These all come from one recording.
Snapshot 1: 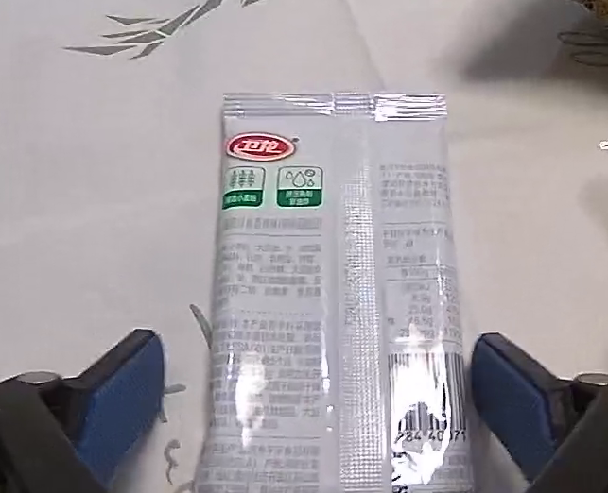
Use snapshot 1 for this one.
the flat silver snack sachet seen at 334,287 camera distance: 162 millimetres
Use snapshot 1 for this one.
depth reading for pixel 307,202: 175 millimetres
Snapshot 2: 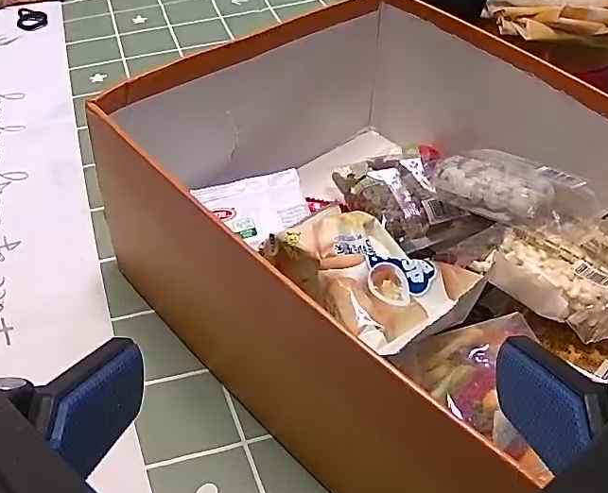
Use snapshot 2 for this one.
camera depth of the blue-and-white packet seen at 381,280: 300 millimetres
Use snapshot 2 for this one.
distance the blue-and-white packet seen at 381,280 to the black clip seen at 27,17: 489 millimetres
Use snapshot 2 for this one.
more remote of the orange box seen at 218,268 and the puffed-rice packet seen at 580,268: the puffed-rice packet
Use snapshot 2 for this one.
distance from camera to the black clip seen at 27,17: 613 millimetres
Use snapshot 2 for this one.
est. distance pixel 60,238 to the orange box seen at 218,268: 180 millimetres
